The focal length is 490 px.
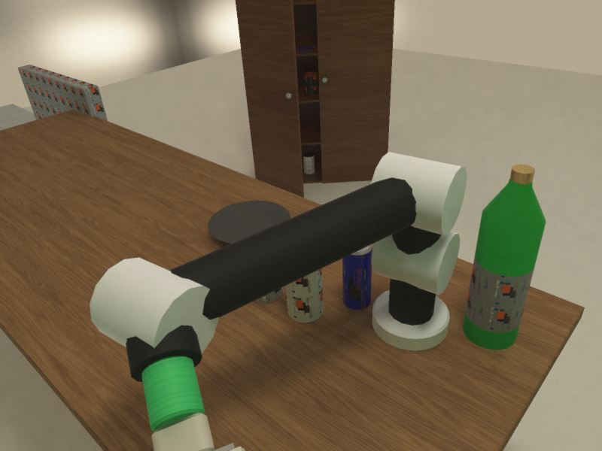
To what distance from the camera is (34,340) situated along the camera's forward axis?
884 mm

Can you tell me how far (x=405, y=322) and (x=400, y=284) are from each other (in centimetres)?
7.7

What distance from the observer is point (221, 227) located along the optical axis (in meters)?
1.162

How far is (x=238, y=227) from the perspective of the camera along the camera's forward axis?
116.8 centimetres

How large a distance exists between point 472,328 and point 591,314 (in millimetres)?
1309

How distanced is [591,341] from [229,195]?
137.6 cm

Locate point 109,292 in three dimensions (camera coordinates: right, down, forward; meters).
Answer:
(-0.215, 0.076, 0.545)

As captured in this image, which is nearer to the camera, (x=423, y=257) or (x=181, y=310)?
(x=181, y=310)

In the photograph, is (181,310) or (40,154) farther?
(40,154)

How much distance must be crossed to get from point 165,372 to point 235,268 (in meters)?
0.138

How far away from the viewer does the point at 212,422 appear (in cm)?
71.8

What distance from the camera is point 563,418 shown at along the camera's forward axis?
1.466 m

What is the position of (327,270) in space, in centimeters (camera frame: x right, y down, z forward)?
(5.6, 9.5, 101.1)

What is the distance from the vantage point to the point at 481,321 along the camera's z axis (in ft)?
2.586

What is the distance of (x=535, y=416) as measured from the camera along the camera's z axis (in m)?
1.478

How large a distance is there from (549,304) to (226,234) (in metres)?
0.689

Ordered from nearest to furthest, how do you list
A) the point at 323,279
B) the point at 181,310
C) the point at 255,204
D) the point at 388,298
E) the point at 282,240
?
1. the point at 181,310
2. the point at 282,240
3. the point at 388,298
4. the point at 323,279
5. the point at 255,204

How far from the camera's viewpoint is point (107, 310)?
1.777 ft

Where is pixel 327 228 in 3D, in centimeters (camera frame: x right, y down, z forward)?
(3.4, 0.3, 61.7)

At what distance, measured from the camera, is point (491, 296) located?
75.4 cm

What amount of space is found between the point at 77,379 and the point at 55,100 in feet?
5.562

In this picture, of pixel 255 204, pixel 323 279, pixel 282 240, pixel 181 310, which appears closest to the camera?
pixel 181 310
